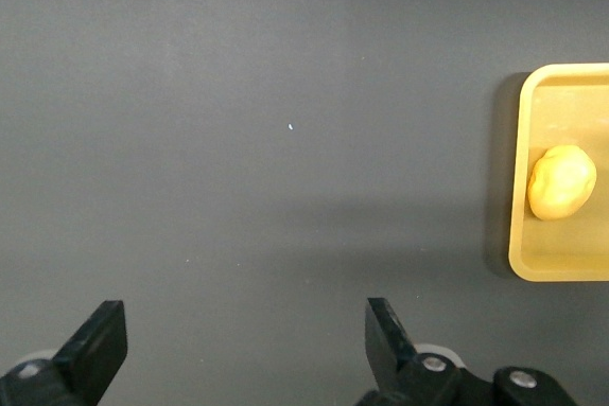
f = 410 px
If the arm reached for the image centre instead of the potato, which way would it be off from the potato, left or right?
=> left
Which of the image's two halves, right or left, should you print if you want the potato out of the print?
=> left
